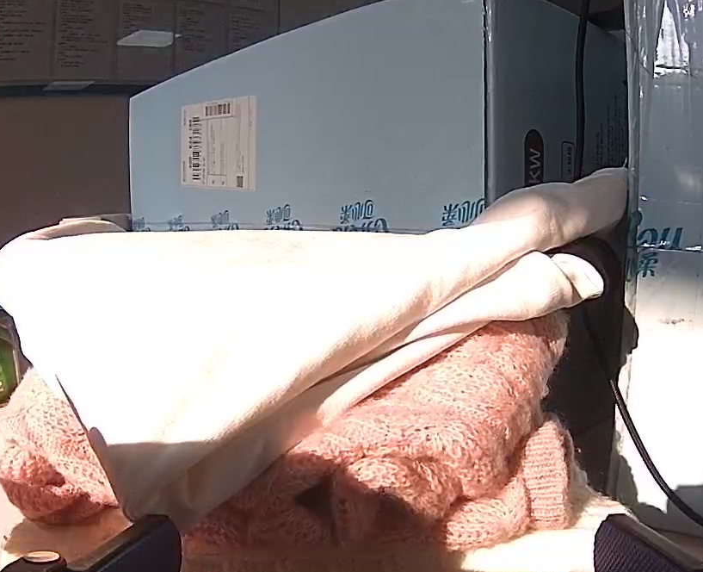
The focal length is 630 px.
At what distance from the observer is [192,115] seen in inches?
20.81

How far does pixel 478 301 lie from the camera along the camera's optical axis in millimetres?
184

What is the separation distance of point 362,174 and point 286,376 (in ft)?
0.77

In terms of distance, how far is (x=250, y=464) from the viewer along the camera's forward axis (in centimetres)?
15.6

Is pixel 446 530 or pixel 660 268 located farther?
pixel 660 268

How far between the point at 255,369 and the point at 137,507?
0.05 meters

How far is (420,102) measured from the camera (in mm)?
329

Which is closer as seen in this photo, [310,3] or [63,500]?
[63,500]

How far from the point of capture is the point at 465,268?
185 millimetres

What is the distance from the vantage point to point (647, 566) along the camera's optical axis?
10.2cm

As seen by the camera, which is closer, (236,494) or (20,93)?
(236,494)

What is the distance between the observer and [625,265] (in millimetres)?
267

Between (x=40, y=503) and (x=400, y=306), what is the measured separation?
0.473 feet

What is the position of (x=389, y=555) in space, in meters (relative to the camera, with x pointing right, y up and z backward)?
(0.010, -0.074, -0.166)

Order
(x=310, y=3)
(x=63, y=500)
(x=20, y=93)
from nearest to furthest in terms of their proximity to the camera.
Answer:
(x=63, y=500) → (x=20, y=93) → (x=310, y=3)

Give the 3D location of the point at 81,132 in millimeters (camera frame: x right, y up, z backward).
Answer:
(-854, 502, -1874)

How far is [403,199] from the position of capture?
0.35m

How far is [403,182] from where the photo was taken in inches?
13.66

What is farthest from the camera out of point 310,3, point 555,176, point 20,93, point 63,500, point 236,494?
point 310,3

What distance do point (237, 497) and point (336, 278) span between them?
0.07 metres

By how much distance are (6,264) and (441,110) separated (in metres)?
0.22

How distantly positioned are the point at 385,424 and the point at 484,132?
7.34 inches

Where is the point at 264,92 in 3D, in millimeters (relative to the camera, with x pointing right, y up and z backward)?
(-62, 138, -441)
